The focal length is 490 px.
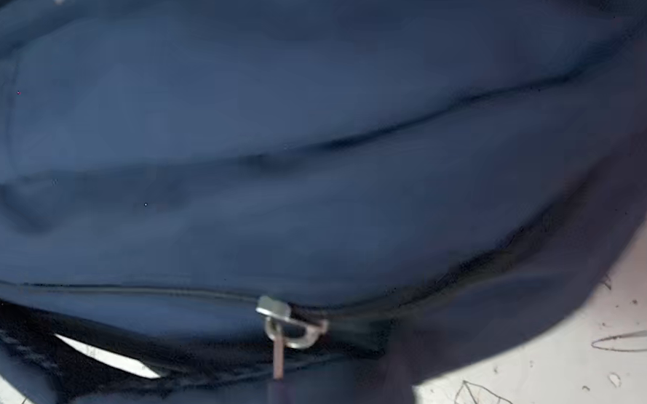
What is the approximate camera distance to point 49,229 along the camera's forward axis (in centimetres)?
9.7

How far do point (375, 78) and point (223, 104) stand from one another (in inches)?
0.98

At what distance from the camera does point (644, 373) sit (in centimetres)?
19.5

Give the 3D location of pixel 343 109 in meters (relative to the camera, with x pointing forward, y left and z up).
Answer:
(0.073, -0.002, 0.012)

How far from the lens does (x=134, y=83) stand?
0.082 meters

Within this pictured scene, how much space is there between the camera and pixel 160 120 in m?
0.082

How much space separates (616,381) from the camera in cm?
19.7

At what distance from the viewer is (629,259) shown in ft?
0.651

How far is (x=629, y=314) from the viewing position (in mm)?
197

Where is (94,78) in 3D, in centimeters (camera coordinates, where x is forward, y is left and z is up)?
(8.3, 4.1, 2.0)

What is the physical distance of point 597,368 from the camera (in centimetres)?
19.8

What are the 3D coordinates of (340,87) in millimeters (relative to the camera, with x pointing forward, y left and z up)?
(74, -2, 16)

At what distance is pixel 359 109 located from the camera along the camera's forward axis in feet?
0.236

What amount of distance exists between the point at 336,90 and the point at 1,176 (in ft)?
0.236

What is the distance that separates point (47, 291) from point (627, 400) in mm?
205
